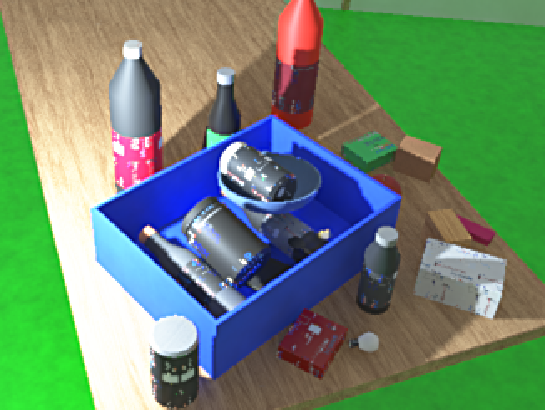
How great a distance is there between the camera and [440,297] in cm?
120.3

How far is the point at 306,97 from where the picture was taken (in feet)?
4.89

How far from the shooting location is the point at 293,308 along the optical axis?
1.13m

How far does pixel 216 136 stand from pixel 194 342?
46.1cm

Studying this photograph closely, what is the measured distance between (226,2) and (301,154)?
0.79 meters

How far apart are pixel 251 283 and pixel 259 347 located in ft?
0.38

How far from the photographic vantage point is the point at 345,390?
108.2 centimetres

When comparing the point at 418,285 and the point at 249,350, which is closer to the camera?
the point at 249,350

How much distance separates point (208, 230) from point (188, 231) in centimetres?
3.7

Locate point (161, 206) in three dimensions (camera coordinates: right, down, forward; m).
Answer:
(-0.191, 0.003, 1.257)

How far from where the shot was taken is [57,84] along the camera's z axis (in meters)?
1.60

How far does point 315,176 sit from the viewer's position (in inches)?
50.10

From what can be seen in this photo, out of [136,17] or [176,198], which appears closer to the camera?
[176,198]

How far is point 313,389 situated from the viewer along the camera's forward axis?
1072mm

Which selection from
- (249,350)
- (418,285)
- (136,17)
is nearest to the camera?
(249,350)

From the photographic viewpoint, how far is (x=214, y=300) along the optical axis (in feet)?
3.61

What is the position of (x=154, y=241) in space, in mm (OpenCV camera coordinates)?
(-191, 59, 1194)
